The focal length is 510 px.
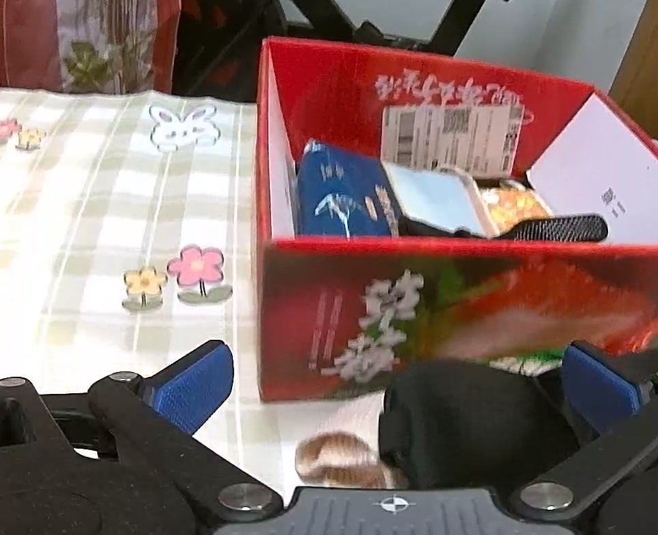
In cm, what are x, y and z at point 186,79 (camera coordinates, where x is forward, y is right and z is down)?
(114.9, -35.5, -44.4)

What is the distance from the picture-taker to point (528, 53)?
4.130ft

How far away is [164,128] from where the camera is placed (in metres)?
0.488

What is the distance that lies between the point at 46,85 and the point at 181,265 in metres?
0.488

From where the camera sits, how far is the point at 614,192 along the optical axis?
1.213 ft

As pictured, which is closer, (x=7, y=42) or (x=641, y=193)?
(x=641, y=193)

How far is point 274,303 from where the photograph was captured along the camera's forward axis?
23.3 centimetres

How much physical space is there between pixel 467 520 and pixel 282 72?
1.228 feet

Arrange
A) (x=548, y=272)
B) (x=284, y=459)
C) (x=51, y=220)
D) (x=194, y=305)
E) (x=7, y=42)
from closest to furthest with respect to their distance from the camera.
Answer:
(x=548, y=272) → (x=284, y=459) → (x=194, y=305) → (x=51, y=220) → (x=7, y=42)

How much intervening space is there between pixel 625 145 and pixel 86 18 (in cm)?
75.6

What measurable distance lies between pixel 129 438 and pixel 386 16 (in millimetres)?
1376

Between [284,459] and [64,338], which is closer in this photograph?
[284,459]

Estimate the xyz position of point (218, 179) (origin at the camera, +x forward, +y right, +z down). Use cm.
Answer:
(43.7, -9.8, -7.5)

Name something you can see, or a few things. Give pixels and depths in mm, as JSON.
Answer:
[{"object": "orange packet", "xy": [515, 204], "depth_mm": 422}, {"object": "blue packet", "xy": [346, 199], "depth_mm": 325}, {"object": "red cardboard box", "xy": [474, 303], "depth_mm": 249}, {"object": "black strap", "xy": [563, 228], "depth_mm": 326}, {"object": "checked tablecloth", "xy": [62, 206], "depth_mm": 386}, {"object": "pale pack", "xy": [433, 196], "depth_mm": 394}]

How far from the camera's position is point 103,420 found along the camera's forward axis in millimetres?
89

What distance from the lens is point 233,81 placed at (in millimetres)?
1158

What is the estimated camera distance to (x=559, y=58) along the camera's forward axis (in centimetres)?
111.9

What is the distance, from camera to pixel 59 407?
3.74 inches
